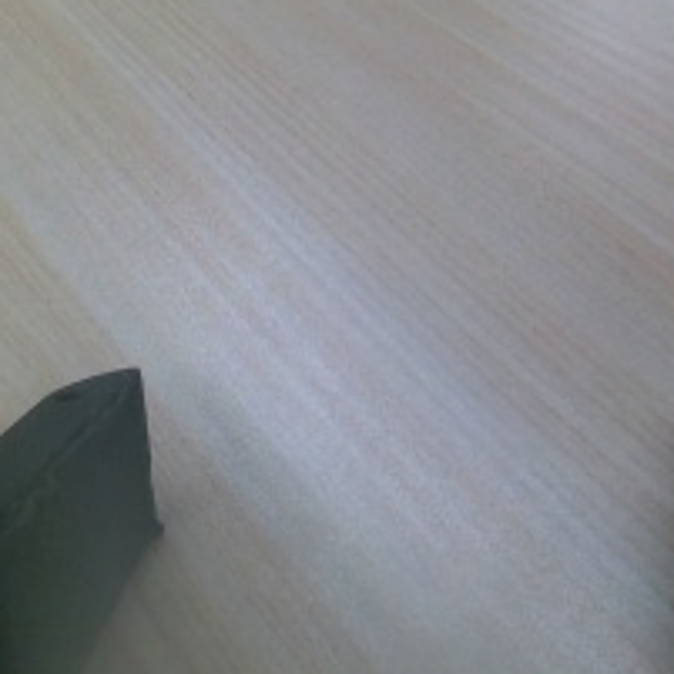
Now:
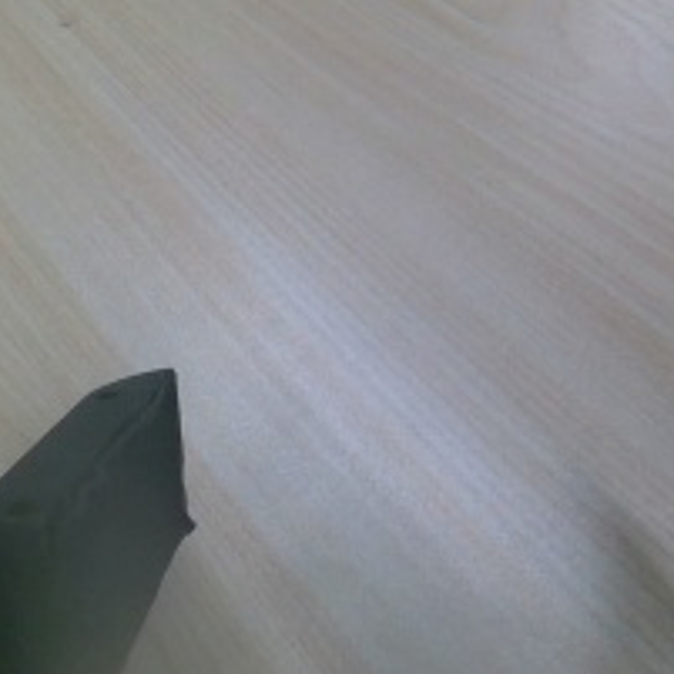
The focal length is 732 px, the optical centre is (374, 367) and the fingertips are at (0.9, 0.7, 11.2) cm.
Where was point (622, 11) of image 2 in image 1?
out of view
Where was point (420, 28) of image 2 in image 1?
out of view
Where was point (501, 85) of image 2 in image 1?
out of view
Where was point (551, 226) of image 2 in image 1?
[559, 146]
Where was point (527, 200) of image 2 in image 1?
[533, 118]
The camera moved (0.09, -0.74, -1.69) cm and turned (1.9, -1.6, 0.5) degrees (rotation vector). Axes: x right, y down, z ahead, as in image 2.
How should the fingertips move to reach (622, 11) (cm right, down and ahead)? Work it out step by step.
Match in image 1: out of view, so can't triangulate
Estimated depth ≈ 18.8 cm
Right of the camera = (x − centre x) × depth / focal length = (622 − 374) × 18.8 / 732 = 6.4 cm
Down from the camera = (y − centre y) × depth / focal length = (11 − 367) × 18.8 / 732 = -9.1 cm
Offset = (right, down, depth) − fingertips = (6.4, -9.1, 18.8) − (0.9, 0.7, 11.2) = (5.5, -9.8, 7.6) cm
If I closed now, would that point be between the fingertips? no
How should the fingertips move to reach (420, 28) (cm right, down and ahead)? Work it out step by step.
Match in image 1: out of view, so can't triangulate
Estimated depth ≈ 18.8 cm
Right of the camera = (x − centre x) × depth / focal length = (420 − 374) × 18.8 / 732 = 1.2 cm
Down from the camera = (y − centre y) × depth / focal length = (28 − 367) × 18.8 / 732 = -8.7 cm
Offset = (right, down, depth) − fingertips = (1.2, -8.7, 18.8) − (0.9, 0.7, 11.2) = (0.3, -9.4, 7.6) cm
If I closed now, would that point be between the fingertips? no
